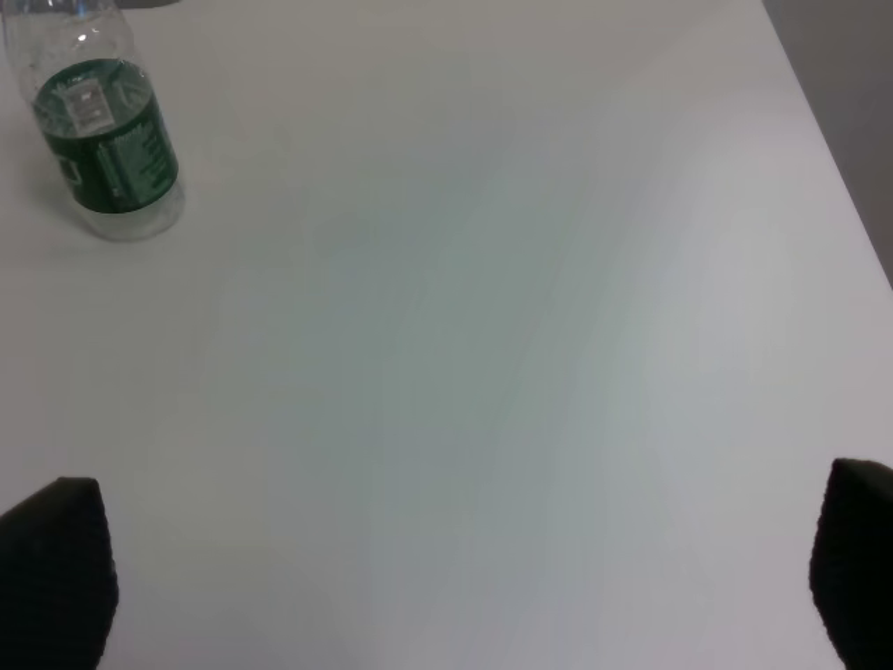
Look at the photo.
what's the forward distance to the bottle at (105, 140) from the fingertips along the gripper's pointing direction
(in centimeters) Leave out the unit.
29.2
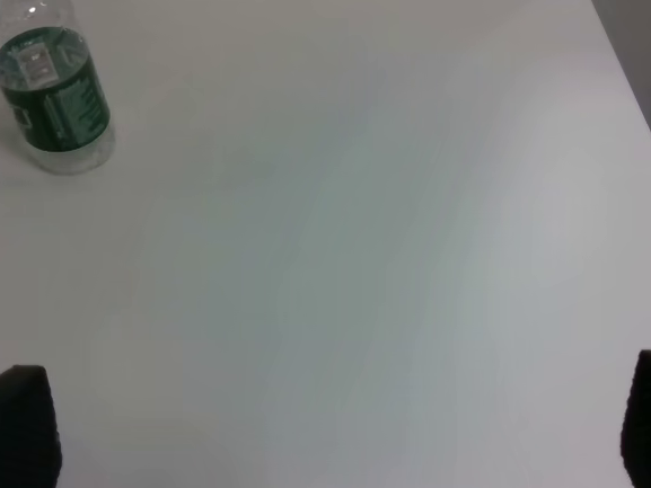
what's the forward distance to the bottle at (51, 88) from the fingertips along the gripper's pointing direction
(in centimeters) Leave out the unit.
29.1
